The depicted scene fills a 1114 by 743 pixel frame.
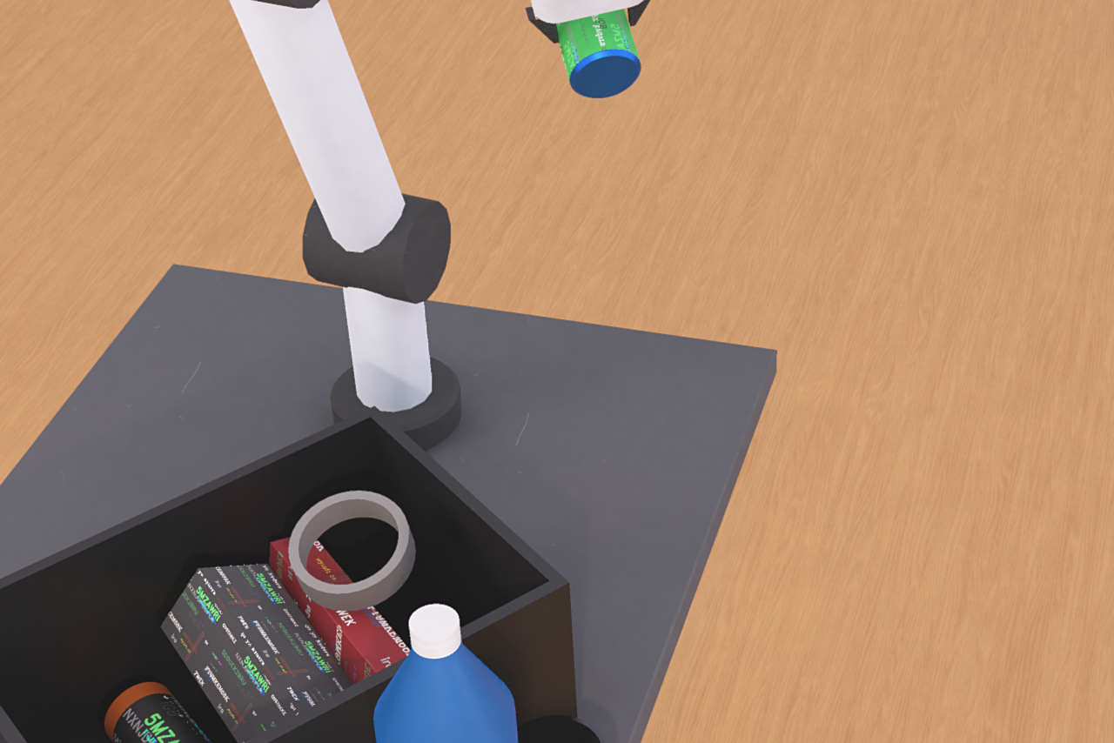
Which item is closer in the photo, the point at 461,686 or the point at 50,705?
the point at 461,686

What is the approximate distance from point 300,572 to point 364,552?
0.169 m

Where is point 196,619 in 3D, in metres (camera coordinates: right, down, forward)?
(-0.264, 0.182, 1.547)

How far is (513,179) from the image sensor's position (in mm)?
3895

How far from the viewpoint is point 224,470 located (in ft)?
6.160

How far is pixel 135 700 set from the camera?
5.169 ft

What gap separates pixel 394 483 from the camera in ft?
5.467

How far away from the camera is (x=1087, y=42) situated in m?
4.203

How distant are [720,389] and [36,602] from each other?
2.220ft

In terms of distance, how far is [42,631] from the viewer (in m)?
1.558

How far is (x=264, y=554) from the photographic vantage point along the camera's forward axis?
1.656m

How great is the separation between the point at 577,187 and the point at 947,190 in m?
0.666

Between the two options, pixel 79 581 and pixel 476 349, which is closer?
pixel 79 581

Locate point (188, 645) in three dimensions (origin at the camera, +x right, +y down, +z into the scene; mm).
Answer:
(-270, 201, 1552)

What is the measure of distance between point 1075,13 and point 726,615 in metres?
1.899

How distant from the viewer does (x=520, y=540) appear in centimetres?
153.0

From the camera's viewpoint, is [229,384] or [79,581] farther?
[229,384]

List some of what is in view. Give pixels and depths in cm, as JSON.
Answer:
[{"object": "can", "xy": [599, 54], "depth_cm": 210.0}]
